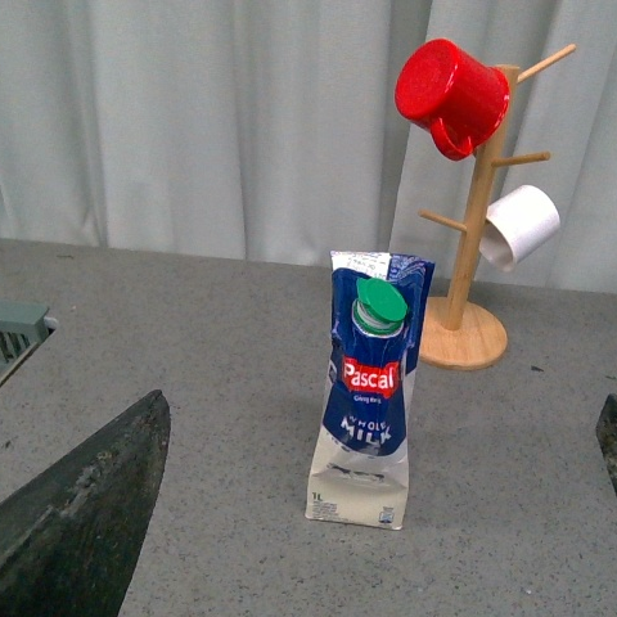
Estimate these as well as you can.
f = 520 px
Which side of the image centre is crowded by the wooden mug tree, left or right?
right
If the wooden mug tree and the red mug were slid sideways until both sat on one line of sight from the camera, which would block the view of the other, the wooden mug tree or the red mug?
the red mug
